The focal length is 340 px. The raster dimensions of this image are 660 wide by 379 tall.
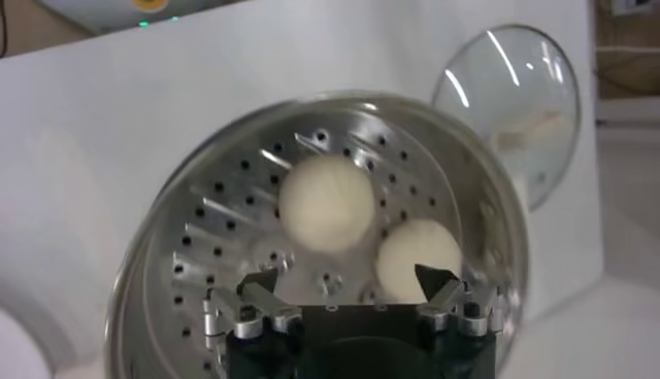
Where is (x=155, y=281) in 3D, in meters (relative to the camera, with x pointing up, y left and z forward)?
(-0.060, 0.124, 0.237)

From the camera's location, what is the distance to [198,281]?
256 millimetres

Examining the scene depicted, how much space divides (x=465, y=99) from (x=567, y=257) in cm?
36.7

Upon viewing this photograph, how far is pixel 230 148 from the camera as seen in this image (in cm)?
24.4

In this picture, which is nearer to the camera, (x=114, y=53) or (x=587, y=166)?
(x=114, y=53)

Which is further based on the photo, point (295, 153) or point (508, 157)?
point (508, 157)

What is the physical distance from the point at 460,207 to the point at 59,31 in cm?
96.4

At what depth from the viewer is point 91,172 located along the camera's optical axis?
349 millimetres

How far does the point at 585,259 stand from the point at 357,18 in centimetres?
59.2

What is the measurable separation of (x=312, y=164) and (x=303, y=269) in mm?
91

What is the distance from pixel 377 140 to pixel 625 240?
0.766 meters

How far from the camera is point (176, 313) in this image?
254 millimetres

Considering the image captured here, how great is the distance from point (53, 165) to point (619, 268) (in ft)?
3.044

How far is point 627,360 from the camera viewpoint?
50.4cm

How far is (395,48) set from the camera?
436mm

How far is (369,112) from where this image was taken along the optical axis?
261 millimetres

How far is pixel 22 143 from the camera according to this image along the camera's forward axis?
0.326 m

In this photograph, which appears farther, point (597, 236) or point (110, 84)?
point (597, 236)

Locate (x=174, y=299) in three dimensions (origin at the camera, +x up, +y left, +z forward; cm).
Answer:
(-7.7, 11.8, 25.3)

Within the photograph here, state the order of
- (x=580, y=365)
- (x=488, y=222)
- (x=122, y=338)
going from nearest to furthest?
(x=122, y=338) → (x=488, y=222) → (x=580, y=365)

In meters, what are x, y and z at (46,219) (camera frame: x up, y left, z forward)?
(-0.024, 0.292, 0.343)

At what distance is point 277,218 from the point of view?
0.268 m

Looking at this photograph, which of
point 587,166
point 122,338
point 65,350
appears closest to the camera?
point 122,338
